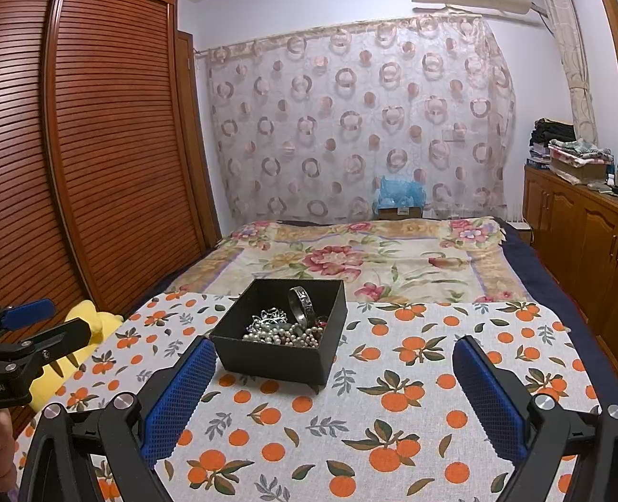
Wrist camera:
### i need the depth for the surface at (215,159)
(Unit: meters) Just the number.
2.30

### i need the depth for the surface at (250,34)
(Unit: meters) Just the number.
1.84

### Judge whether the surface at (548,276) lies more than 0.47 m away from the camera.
yes

